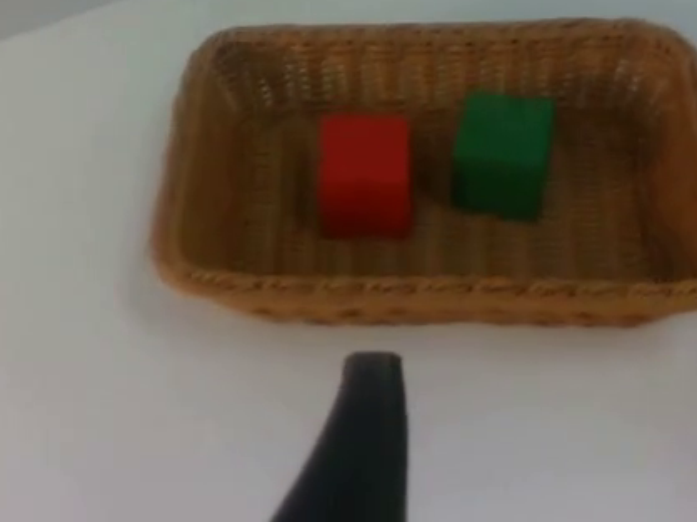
From which side should air be blown at the basket at (639,237) to move it toward the photo's middle, right or left?
right
Sweeping your eyes left to right across the picture, which one do you see second, the green cube at (502,142) or the red cube at (366,164)?
the green cube
Is it false that the green cube at (502,142) sits right of the photo's centre?
no
If only a small patch of counter is free, is the basket at (639,237) the better one to put there rather than the red cube at (366,164)?
no
